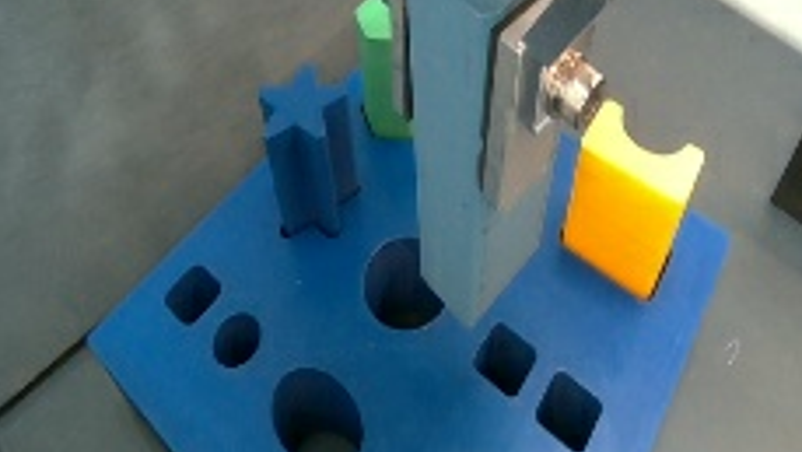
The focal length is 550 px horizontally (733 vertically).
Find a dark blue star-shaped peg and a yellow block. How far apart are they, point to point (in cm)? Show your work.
Dark blue star-shaped peg: pixel (309, 141), depth ~ 25.4 cm
Yellow block: pixel (628, 201), depth ~ 24.3 cm
Difference in the image plane ~ 14.5 cm
Depth difference = 25.4 - 24.3 = 1.1 cm
Distance = sqrt(difference in the image plane**2 + depth difference**2) = sqrt(14.5**2 + 1.1**2) = 14.5 cm
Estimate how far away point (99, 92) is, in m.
0.32
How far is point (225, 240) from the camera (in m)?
0.29
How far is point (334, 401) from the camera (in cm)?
26.1
